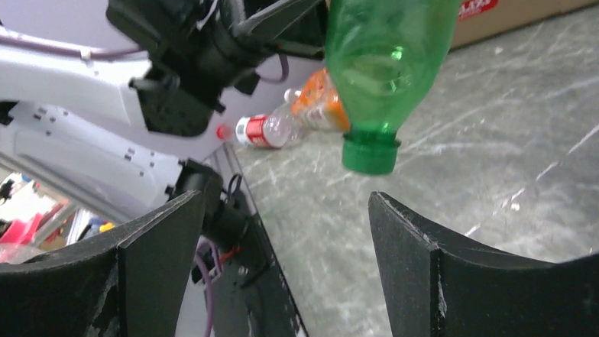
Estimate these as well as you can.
1. What's the forward offset of the green bottle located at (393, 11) from the fingertips along the tool axis, in centimetres? Just the number.
5.7
2. The green bottle, left of the hand or right of it?
right
